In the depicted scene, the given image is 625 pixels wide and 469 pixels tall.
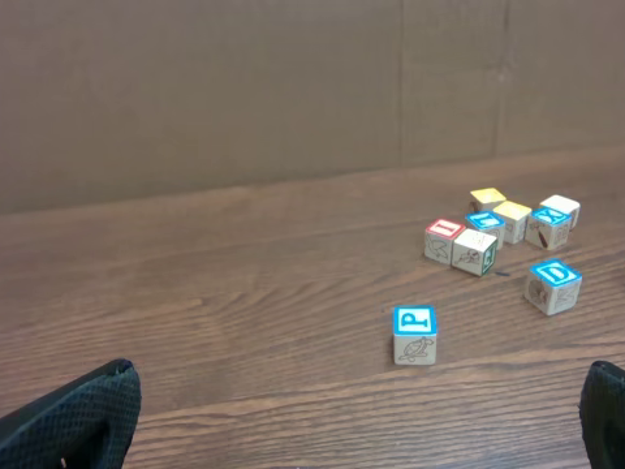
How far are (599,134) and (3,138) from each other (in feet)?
2.791

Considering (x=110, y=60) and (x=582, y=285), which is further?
(x=110, y=60)

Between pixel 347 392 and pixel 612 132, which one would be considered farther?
pixel 612 132

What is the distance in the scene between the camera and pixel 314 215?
521mm

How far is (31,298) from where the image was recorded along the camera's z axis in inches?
17.20

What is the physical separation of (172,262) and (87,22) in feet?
1.021

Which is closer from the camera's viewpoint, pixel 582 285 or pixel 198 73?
pixel 582 285

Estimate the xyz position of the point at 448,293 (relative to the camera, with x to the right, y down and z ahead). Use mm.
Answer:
(121, 52, 365)

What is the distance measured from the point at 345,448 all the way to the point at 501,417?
101 mm

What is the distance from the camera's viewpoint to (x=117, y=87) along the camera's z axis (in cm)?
56.4

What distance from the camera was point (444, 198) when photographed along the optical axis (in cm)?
52.0

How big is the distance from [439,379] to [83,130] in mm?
549

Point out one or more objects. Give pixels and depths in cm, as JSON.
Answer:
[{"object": "cream-faced block", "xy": [557, 219], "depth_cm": 39.1}, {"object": "cardboard wall", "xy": [327, 91], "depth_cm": 56.9}, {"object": "blue-faced block", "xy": [414, 334], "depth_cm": 28.8}]

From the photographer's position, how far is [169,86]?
0.564m

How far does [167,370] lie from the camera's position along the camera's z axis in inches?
13.05

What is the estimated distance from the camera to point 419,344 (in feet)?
0.954

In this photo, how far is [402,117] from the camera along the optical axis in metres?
0.588

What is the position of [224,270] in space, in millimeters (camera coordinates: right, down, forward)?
(-88, 36, 441)
